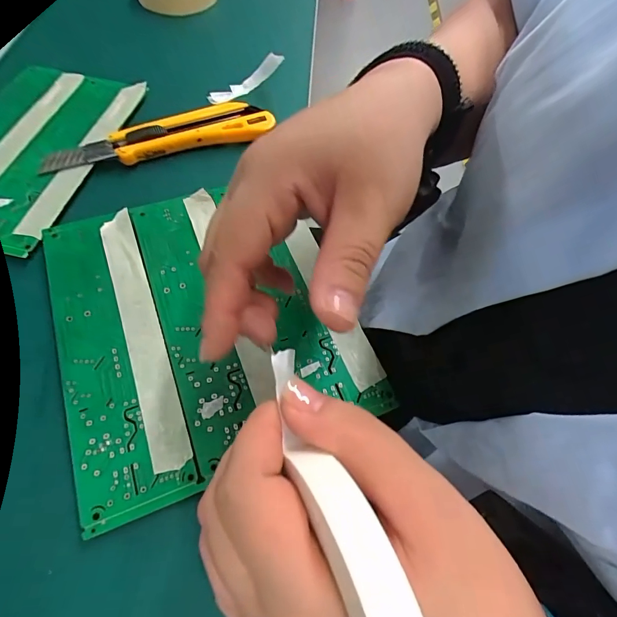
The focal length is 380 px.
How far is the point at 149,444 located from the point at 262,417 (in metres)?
0.106

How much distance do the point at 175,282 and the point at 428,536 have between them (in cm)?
20.2

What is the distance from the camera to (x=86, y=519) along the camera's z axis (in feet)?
0.598

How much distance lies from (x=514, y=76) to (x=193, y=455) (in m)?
0.235

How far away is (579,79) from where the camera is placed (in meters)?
0.133

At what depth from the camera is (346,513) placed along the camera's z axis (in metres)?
0.095

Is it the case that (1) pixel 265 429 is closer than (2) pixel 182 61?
Yes

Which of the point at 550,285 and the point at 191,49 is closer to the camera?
the point at 550,285

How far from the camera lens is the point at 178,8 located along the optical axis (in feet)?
1.397

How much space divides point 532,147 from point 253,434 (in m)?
0.144

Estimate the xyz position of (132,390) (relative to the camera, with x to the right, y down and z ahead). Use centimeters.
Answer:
(-9.8, 4.6, 21.2)

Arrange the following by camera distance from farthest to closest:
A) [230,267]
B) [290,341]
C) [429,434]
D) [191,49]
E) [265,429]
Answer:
[191,49] > [290,341] > [429,434] > [230,267] > [265,429]

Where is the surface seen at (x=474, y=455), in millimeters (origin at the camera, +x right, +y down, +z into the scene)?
(65, 57, 148)

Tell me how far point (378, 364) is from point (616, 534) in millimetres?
136

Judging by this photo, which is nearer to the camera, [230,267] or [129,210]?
[230,267]

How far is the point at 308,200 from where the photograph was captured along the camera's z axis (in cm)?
14.6

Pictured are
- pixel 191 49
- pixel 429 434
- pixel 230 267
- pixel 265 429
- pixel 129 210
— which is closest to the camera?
pixel 265 429

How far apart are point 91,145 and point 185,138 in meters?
0.071

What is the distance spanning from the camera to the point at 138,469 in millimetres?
194

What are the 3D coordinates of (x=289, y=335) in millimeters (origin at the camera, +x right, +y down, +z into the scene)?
(-12, 17, 234)

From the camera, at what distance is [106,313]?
233 mm

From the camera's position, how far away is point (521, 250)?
0.146 meters

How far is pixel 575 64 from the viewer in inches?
5.43
